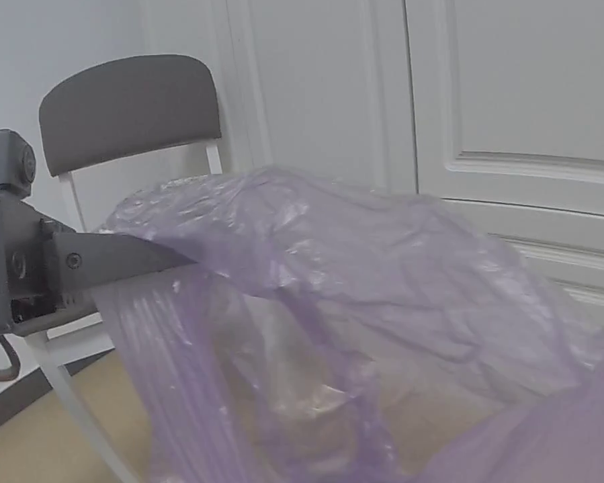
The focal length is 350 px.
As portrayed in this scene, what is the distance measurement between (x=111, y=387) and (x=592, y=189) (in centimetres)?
125.3

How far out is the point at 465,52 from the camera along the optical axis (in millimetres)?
444

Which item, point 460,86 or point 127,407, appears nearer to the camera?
point 460,86

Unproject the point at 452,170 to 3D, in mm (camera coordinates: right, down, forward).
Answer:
(231, -116, 515)

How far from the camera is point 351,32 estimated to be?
55.0 cm

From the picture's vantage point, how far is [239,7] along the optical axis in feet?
2.250

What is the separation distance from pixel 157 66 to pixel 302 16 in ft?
1.076

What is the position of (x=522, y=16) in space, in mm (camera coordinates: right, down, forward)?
(274, -314, 375)

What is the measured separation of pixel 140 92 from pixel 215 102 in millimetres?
162

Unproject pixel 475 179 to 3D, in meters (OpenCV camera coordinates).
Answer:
(0.259, -0.103, 0.493)

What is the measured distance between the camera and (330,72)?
60.3cm

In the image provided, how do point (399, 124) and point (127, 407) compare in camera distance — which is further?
point (127, 407)

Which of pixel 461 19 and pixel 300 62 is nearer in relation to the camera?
pixel 461 19

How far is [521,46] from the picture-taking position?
15.39 inches

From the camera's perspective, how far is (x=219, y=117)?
0.774m

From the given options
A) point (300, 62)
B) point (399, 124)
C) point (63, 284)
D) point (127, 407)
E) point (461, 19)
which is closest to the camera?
point (63, 284)

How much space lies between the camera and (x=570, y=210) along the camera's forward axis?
0.408 meters

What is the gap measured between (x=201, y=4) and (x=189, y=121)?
0.974 ft

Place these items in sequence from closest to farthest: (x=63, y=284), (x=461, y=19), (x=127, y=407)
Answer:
(x=63, y=284)
(x=461, y=19)
(x=127, y=407)

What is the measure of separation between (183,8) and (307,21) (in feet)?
1.350

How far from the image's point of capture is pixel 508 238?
481mm

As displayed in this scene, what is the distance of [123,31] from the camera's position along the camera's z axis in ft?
3.156

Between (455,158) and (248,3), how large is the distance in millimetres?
526
